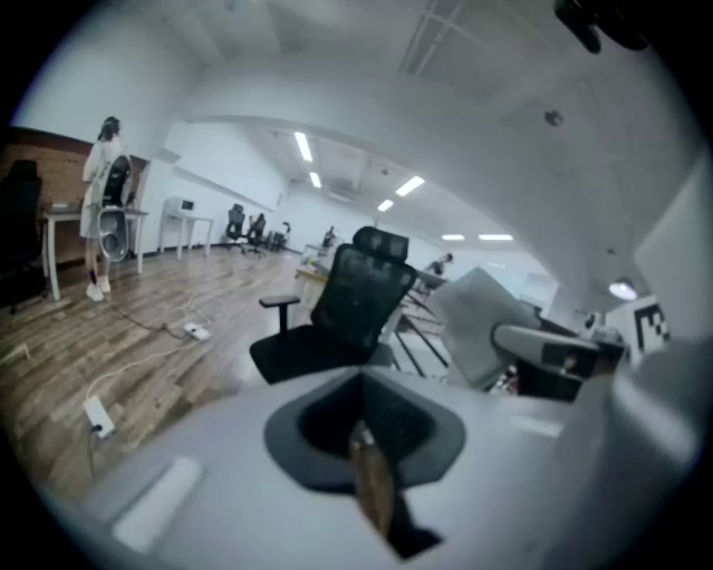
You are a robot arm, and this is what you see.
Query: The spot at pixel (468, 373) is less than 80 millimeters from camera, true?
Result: No.
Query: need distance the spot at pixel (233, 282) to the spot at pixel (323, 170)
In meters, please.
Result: 4.561 meters.
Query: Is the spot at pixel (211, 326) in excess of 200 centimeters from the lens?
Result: No.
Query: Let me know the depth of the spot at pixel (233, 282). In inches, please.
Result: 83.5 inches.
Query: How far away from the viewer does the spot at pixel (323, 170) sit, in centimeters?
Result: 472.8 centimeters.
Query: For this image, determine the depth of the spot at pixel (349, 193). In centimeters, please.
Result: 570.8 centimeters.
